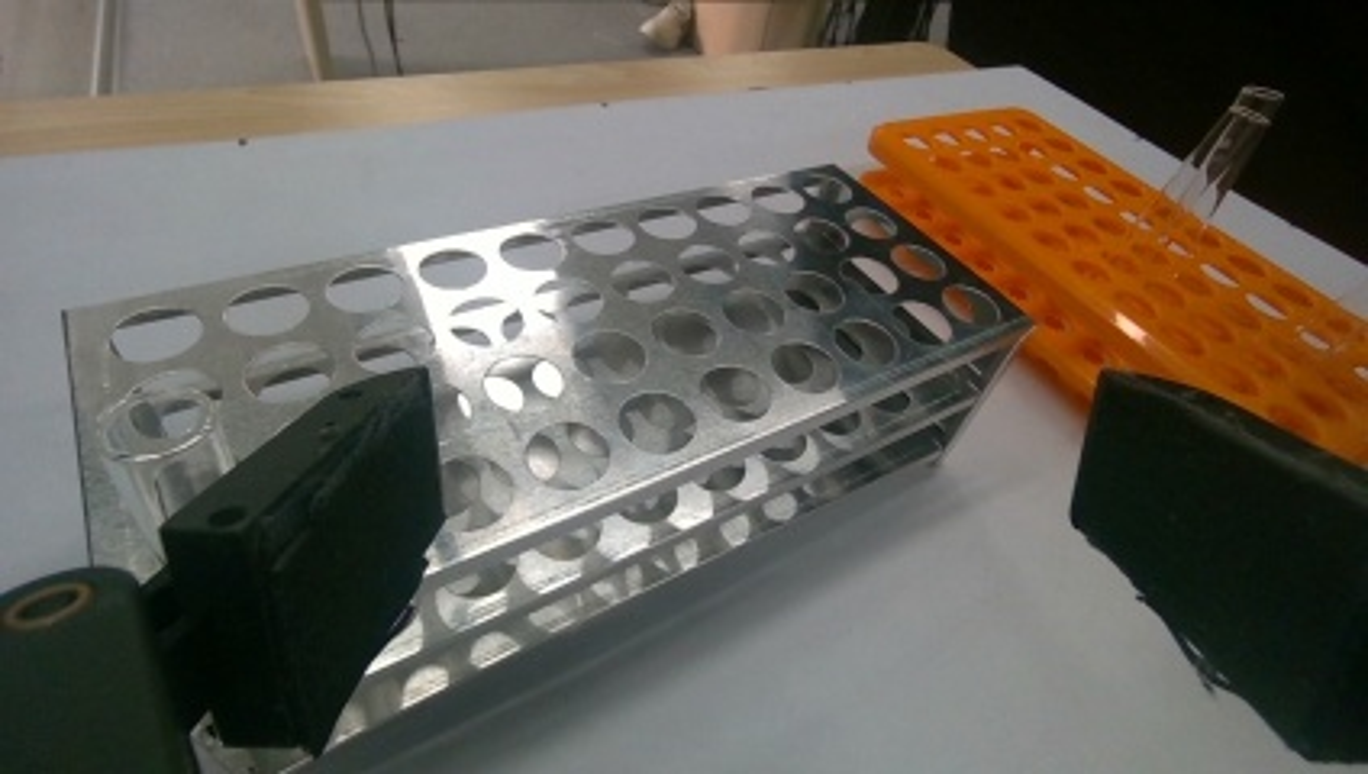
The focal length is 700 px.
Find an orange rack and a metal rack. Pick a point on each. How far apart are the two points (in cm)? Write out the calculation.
Orange rack: at (1098, 243), depth ≈ 31.5 cm
Metal rack: at (646, 372), depth ≈ 17.8 cm
Difference across the image ≈ 20.6 cm
Depth difference = 31.5 − 17.8 = 13.7 cm
Total distance = √(difference across the image² + depth difference²) = √(20.6² + 13.7²) = 24.7 cm
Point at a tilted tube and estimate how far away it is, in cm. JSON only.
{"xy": [1217, 146], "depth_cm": 27.0}
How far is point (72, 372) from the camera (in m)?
0.150
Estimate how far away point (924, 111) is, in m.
0.505
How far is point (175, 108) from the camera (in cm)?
39.3
